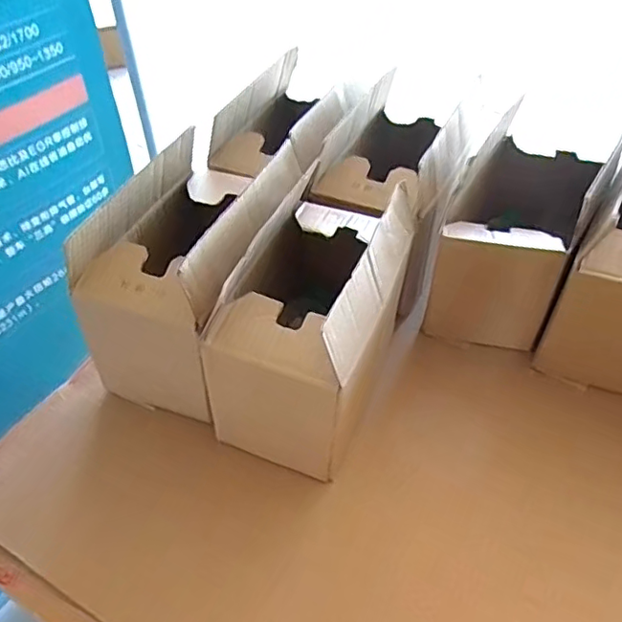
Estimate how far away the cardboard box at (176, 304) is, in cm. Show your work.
Endpoints: (288, 144), (187, 416)
Physical size: about 31.1 cm
Size in pixels = sqrt((288 - 187)^2 + (416 - 144)^2) = 290 px
Focal length: about 570 px
Depth = focal length * physical size / size in pixels = 570 * 31.1 / 290 = 61.1 cm
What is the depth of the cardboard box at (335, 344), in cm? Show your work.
Endpoints: (400, 173), (283, 465)
Physical size: about 32.2 cm
Size in pixels = sqrt((400 - 283)^2 + (465 - 173)^2) = 315 px
Depth = focal length * physical size / size in pixels = 570 * 32.2 / 315 = 58.3 cm
